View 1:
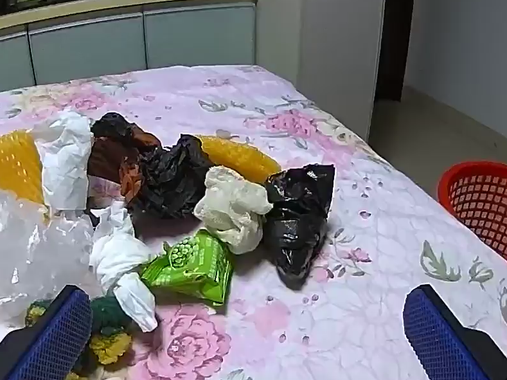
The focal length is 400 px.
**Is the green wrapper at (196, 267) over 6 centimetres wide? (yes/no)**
No

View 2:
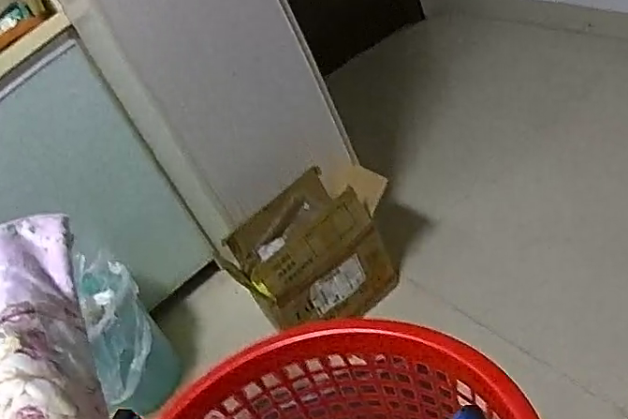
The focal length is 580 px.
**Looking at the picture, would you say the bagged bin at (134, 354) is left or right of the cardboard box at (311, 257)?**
left

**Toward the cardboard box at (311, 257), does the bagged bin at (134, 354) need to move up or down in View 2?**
up

